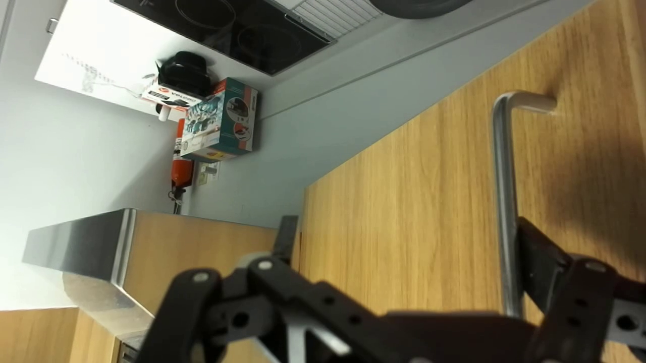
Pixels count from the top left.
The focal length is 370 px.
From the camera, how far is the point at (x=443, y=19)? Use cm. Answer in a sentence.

In this image, the depth of the point at (x=443, y=19) is roughly 87 centimetres.

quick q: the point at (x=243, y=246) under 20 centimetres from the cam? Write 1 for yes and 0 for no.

0

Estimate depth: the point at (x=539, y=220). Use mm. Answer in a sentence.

The distance between the lens and the point at (x=539, y=220) is 175 millimetres.

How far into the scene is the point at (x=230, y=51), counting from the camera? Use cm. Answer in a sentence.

The point at (x=230, y=51) sits 113 centimetres from the camera.

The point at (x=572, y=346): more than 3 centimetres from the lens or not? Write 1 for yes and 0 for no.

1

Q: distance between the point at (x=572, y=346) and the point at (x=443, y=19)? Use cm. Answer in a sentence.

The segment joining the point at (x=572, y=346) and the point at (x=443, y=19) has a length of 93 centimetres.

